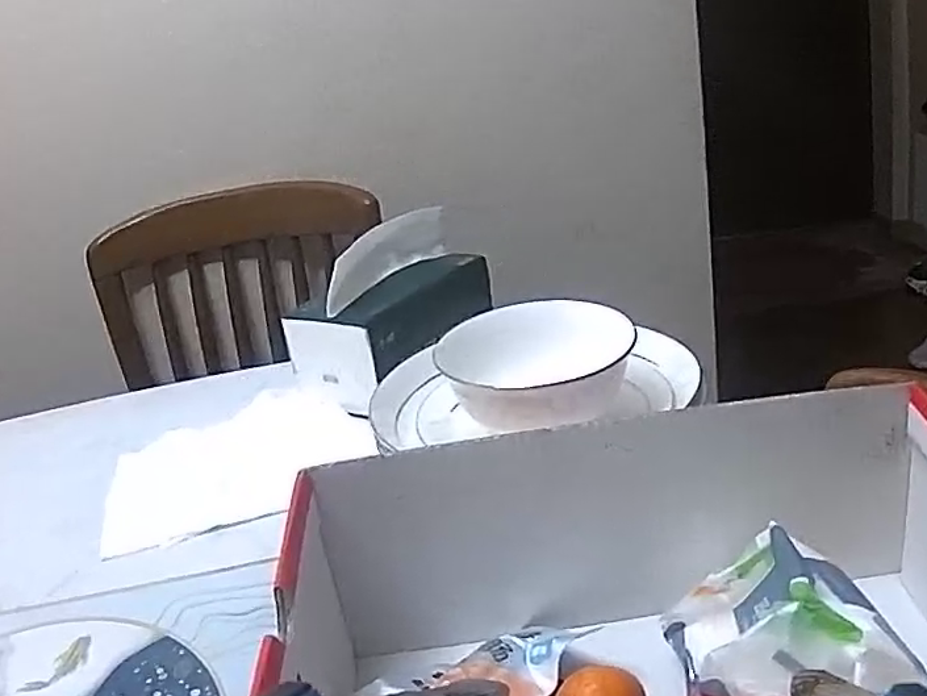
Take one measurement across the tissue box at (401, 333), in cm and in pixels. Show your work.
Physical span ≈ 15.7 cm
Edge pixels: (297, 373), (490, 299)
Span in pixels = √((490 - 297)² + (373 - 299)²) = 207 px
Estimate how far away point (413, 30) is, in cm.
123.6
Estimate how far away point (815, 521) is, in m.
0.450
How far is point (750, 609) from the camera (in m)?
0.393
